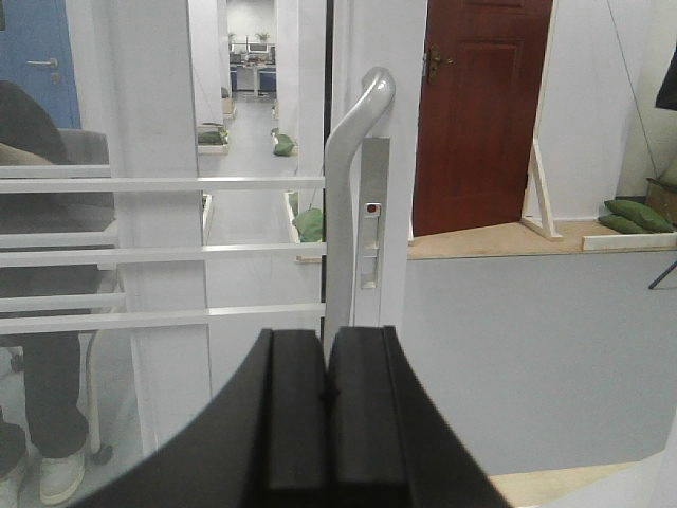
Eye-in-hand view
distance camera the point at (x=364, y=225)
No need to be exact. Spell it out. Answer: Nineteen inches
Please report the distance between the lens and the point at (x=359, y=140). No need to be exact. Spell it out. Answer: Sixteen inches
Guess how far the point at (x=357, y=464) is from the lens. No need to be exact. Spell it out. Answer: Three inches
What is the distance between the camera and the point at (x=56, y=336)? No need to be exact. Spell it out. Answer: Twenty inches
